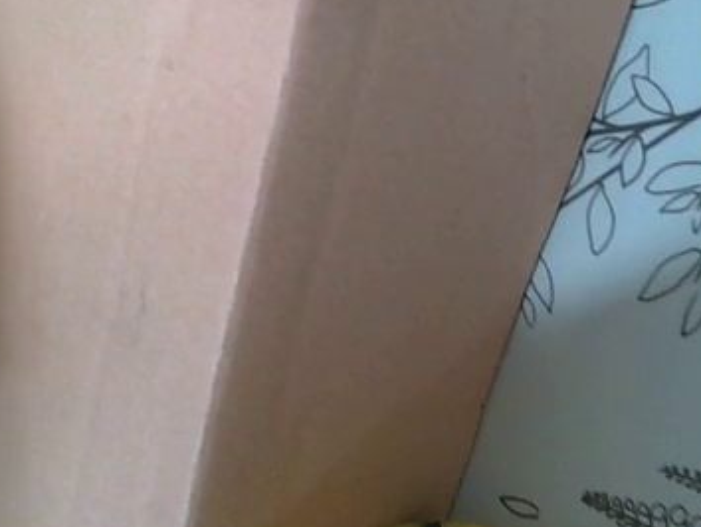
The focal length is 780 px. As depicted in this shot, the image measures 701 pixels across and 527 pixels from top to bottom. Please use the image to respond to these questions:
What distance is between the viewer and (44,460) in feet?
0.295

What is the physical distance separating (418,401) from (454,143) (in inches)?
1.12

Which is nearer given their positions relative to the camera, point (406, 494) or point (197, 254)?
point (197, 254)

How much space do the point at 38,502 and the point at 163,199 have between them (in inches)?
1.68

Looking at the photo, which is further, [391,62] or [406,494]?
[406,494]

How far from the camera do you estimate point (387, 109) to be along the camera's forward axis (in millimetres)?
66

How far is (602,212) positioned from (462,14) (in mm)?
29

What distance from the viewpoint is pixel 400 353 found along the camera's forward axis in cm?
7.8

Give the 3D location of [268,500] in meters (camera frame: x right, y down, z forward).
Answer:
(-0.008, 0.022, 0.074)

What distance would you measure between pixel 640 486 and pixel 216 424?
0.147ft

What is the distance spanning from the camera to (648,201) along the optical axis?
79mm

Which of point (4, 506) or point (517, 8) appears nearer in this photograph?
point (517, 8)

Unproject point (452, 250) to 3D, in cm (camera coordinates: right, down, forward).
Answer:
(1.0, -0.1, 7.7)

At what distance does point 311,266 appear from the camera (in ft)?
0.222

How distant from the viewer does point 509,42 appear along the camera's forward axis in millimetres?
71

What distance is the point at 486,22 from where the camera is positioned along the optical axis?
0.069 m

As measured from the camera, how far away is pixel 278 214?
64 millimetres

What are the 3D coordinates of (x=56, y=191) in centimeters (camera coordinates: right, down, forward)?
(-3.2, -0.8, 8.7)

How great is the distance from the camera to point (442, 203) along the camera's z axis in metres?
0.074

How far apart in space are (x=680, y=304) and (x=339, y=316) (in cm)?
3.5
